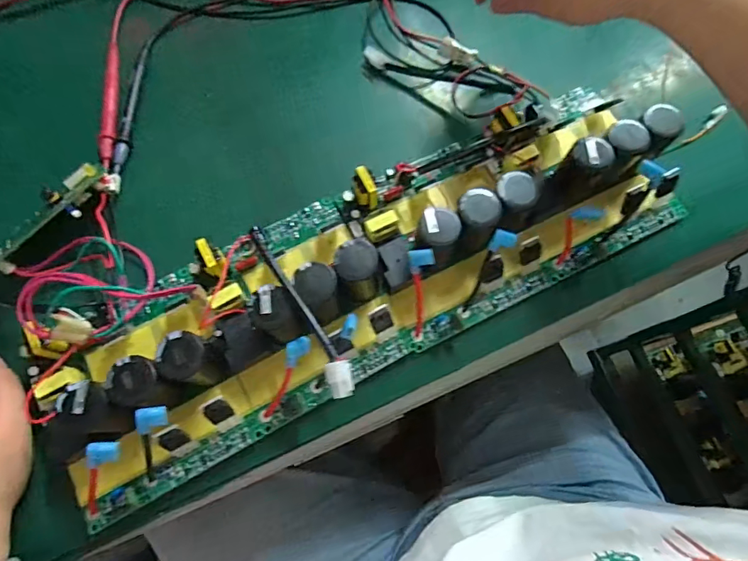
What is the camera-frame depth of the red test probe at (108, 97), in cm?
39.5
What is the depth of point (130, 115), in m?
0.387
